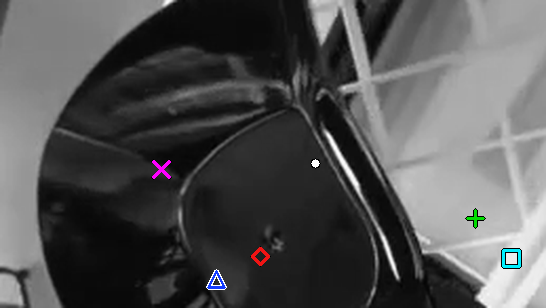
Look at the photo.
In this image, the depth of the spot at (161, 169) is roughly 139 mm.
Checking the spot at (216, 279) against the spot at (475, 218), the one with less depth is the spot at (216, 279).
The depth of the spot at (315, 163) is 123 mm.
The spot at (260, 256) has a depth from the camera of 131 mm.
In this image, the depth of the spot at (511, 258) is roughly 167 mm.
